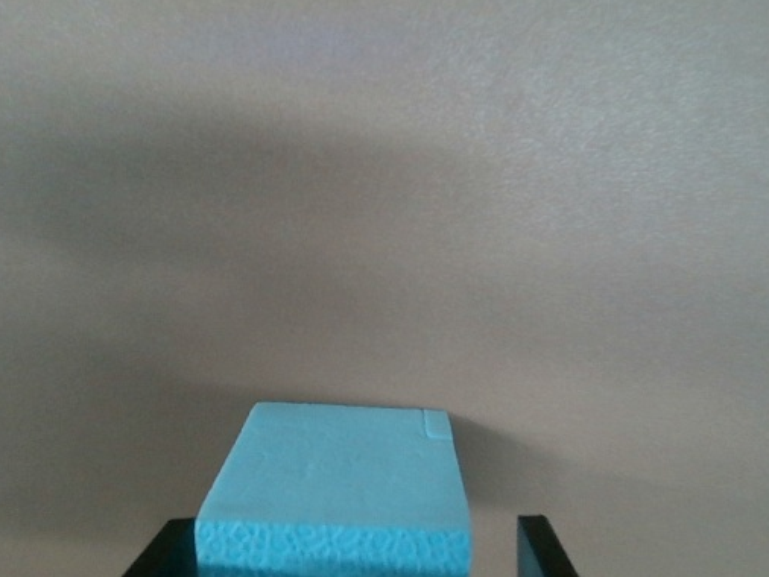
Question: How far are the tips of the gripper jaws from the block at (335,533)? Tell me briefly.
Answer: 1.8 inches, roughly.

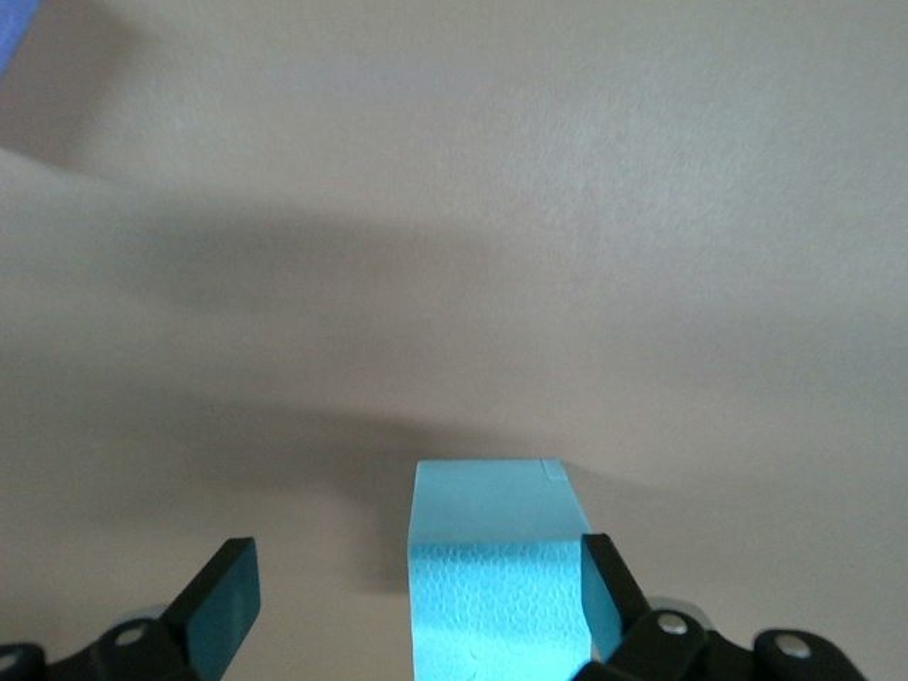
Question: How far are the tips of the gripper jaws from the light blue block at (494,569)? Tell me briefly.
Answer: 0.9 inches, roughly.

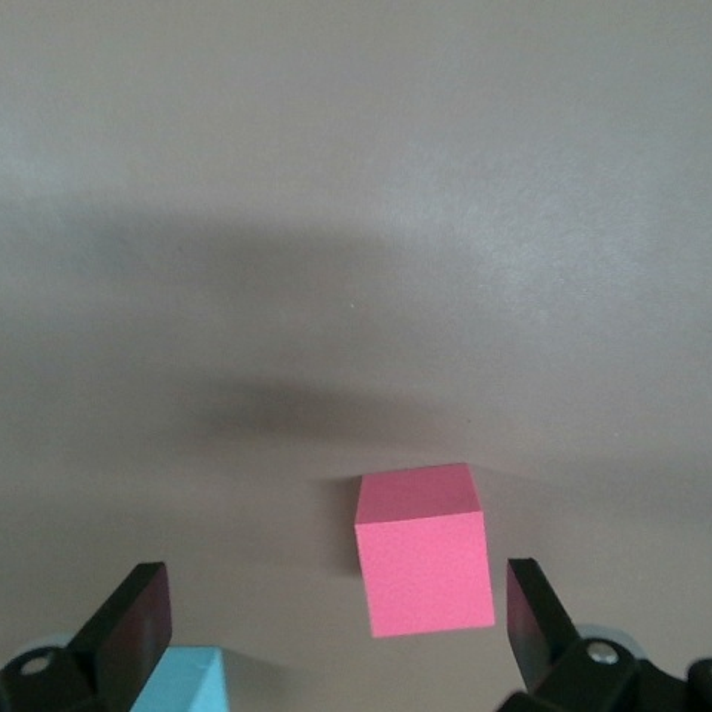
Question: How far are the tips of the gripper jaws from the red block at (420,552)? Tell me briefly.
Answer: 4.1 inches, roughly.

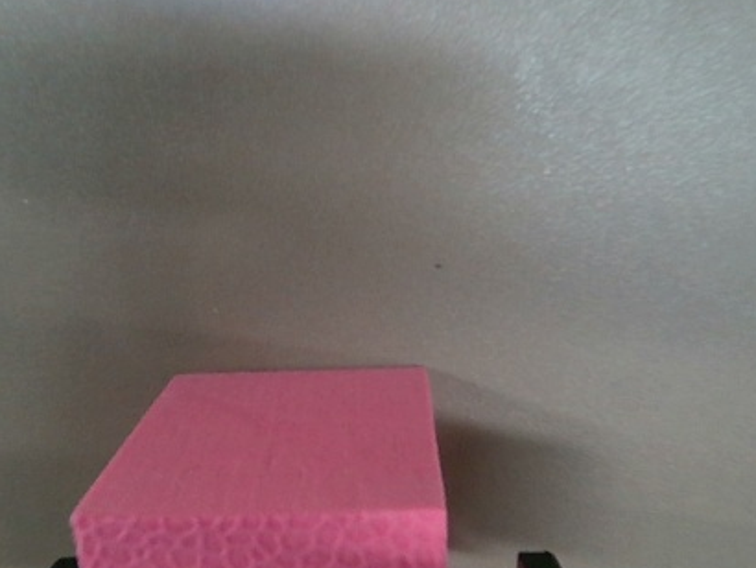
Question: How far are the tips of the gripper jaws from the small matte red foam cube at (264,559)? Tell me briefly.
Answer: 2.2 inches, roughly.

